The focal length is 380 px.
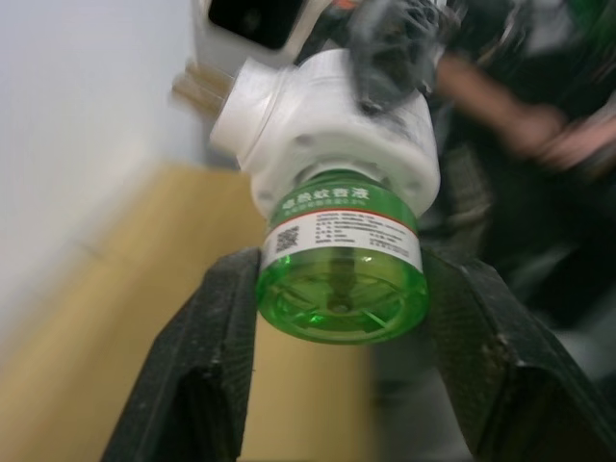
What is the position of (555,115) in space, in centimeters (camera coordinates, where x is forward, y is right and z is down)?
(85.1, 56.5, -25.7)

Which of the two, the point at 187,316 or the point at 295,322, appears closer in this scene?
the point at 187,316

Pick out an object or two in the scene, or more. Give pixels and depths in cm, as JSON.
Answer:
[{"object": "heater", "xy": [337, 126], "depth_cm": 10.0}]

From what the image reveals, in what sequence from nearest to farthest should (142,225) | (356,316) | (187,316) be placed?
(187,316), (356,316), (142,225)

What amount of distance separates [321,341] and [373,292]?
26 millimetres

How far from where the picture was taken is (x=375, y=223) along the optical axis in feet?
0.28

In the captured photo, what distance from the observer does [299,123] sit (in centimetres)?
10.8

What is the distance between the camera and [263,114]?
4.25 inches

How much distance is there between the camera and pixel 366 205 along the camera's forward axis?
0.09m

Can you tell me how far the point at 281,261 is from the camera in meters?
0.08

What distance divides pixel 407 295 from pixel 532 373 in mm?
30

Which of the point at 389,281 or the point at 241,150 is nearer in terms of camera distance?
the point at 389,281

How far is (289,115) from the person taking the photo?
10.8 cm

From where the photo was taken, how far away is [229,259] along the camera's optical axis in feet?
0.29

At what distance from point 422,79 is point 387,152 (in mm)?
29

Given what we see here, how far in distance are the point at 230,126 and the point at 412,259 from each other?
6.2 centimetres

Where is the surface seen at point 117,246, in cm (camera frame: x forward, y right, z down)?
(38.1, -19.3, 1.8)

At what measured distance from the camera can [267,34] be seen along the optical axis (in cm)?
16.7
